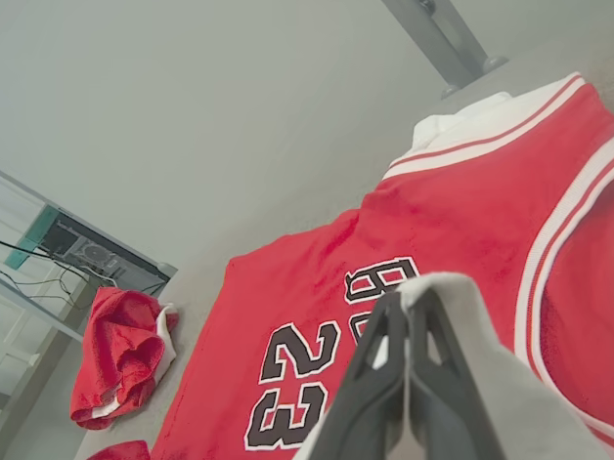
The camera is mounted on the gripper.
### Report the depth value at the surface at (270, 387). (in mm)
roughly 334mm

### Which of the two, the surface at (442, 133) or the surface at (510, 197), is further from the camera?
the surface at (442, 133)

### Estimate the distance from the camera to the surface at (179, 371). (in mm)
roughly 466mm

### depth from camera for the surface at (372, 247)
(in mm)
roughly 325mm

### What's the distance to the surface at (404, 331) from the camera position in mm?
roughly 92mm

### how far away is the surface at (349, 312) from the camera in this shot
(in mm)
roughly 308mm

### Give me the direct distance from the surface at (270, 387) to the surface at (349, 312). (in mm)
roughly 79mm

